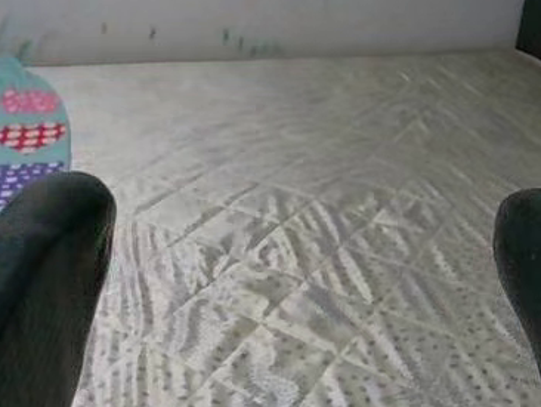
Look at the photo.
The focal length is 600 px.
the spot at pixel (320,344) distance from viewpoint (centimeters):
63.9
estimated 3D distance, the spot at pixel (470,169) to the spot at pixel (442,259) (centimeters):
28.9
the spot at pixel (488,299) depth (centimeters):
71.2
